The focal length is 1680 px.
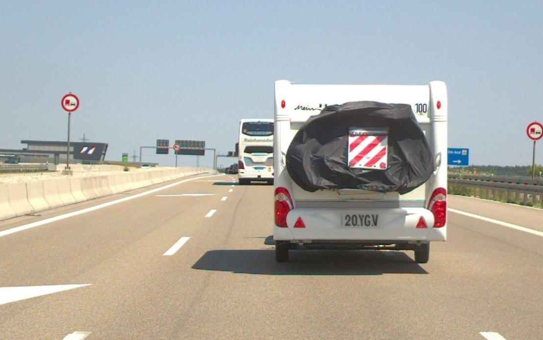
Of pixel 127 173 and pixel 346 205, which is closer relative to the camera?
pixel 346 205

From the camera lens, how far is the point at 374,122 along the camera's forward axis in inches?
800

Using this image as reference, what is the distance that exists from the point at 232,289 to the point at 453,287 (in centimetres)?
268

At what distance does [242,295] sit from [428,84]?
160 inches

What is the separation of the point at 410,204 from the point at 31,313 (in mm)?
6148

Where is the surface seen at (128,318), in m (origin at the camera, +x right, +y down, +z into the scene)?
(-1.34, 1.38, 15.77)

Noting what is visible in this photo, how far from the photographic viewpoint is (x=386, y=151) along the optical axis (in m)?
20.3

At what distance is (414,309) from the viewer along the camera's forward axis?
17.1 metres

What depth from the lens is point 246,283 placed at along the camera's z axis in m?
20.4

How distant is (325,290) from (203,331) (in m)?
4.88

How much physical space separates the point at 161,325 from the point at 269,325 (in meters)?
0.98

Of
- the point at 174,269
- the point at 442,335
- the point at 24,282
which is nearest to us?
the point at 442,335

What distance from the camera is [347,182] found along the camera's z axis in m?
20.1

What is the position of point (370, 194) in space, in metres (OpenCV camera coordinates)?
(1.22, 0.30, 20.62)

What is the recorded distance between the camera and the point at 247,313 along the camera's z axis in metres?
16.4

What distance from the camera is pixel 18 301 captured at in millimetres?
17544

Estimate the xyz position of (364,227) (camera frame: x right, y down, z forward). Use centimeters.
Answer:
(115, 70, 2078)

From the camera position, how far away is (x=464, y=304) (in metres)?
17.6

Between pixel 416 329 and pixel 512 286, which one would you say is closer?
pixel 416 329

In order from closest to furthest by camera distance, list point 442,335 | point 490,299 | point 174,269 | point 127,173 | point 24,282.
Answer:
point 442,335 < point 490,299 < point 24,282 < point 174,269 < point 127,173

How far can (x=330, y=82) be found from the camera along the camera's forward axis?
21.0 metres

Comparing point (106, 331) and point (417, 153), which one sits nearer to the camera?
point (106, 331)

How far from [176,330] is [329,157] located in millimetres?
5960
